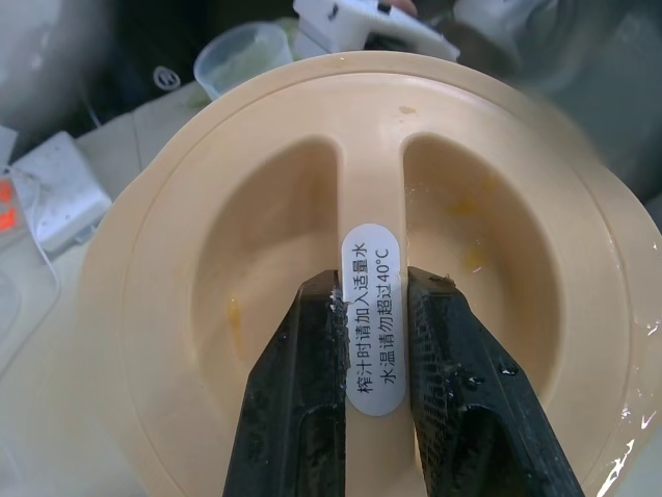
[request] what is distance of the point at [284, 99] to the camera
Answer in mm. Leave out the unit.
[reply] 112
[request] Give me the depth of the point at [460, 327]. Answer in mm. Leave out the unit.
[reply] 71
[request] Give me the depth of the point at [133, 372]. Answer in mm. Leave out the unit.
[reply] 92
[request] I'd like the distance from the camera to the point at [222, 164]. Answer in mm. Leave out the unit.
[reply] 106
